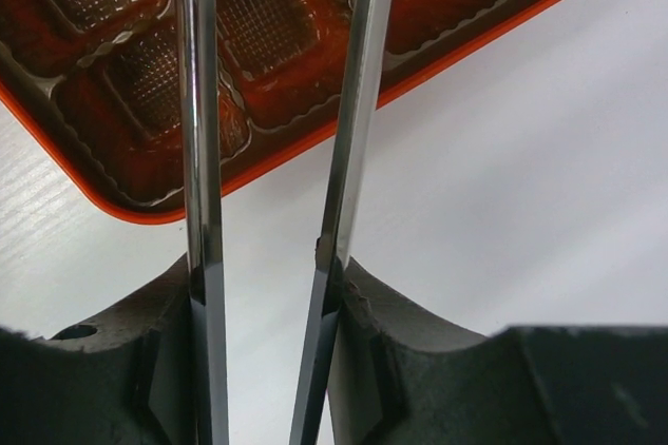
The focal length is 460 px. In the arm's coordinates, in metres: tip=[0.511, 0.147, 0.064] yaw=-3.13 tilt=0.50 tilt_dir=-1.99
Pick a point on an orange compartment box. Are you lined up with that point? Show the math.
Orange compartment box: at (51, 7)
Spot straight below the gripper: (241, 185)
Gap right in the image ≈ -0.061 m
Gap up in the image ≈ 0.071 m
Image right, in the arm's axes = (cos(yaw), sin(yaw)) = (cos(-3.13), sin(-3.13)) = (-1.000, -0.012)
Image up, in the arm's axes = (-sin(yaw), cos(yaw)) = (0.012, -1.000)
Move = gap right × image right + gap up × image up = -0.061 × (-1.000, -0.012) + 0.071 × (0.012, -1.000) = (0.062, -0.070) m
Target = tip + move = (0.511, 0.147) + (0.062, -0.070) = (0.573, 0.077) m
Length of the move = √(0.062² + (-0.070)²) = 0.094 m
Lined up (within 0.02 m)? 0.094 ≥ 0.02, so no
